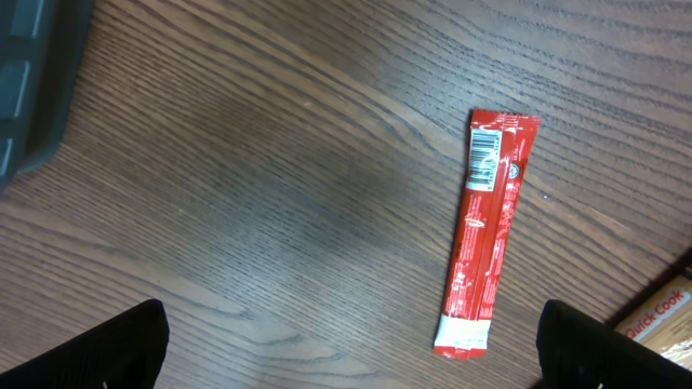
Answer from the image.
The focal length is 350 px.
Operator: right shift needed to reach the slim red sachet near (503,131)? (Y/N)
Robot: Y
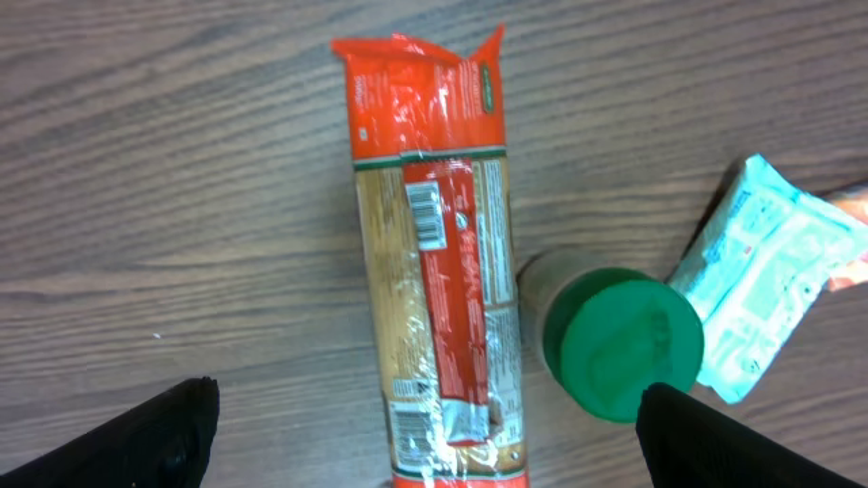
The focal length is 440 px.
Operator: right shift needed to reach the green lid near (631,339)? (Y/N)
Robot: Y
